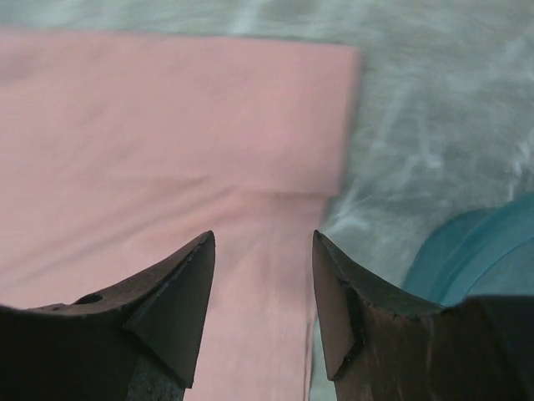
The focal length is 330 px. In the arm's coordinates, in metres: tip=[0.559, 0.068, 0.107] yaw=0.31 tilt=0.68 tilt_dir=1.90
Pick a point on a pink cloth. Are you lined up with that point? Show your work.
Pink cloth: pixel (143, 142)
Where the gripper would land, going straight down: (269, 203)
Error right in the picture: about -0.083 m
Error up in the picture: about 0.041 m
Picture right, in the arm's axes = (cos(yaw), sin(yaw)) = (cos(0.31), sin(0.31)) = (0.952, 0.305)
Picture up, in the arm's axes = (-sin(yaw), cos(yaw)) = (-0.305, 0.952)
Move = error right * picture right + error up * picture up = -0.083 * (0.952, 0.305) + 0.041 * (-0.305, 0.952) = (-0.092, 0.014) m
Target = tip + move = (0.559, 0.068) + (-0.092, 0.014) = (0.467, 0.082) m
Length of the move = sqrt((-0.092)^2 + 0.014^2) = 0.093 m
Lined up (within 0.02 m)? 0.093 >= 0.02, so no
